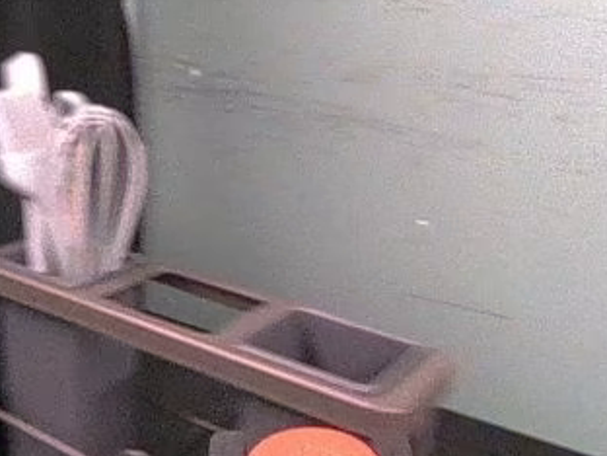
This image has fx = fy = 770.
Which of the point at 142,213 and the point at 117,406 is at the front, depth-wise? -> The point at 117,406
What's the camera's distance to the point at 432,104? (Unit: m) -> 0.841 m
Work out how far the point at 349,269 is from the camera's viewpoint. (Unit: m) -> 0.947 m
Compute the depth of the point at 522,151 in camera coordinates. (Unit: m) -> 0.810 m
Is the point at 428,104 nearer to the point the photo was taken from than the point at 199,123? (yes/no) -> Yes
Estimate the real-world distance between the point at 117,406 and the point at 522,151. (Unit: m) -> 0.552 m
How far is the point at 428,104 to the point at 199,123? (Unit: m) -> 0.313 m
